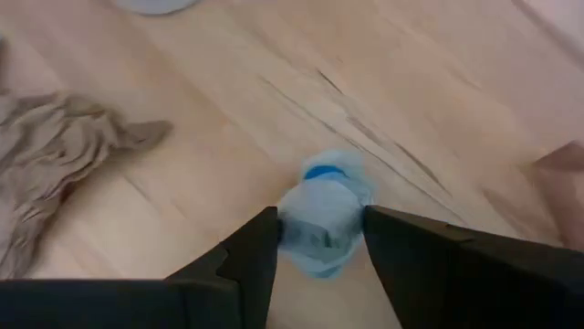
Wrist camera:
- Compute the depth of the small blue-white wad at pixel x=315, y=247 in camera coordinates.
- 10.6 centimeters
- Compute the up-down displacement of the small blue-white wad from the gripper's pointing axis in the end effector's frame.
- down: 0.8 centimeters
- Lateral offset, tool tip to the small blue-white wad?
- left: 0.3 centimeters
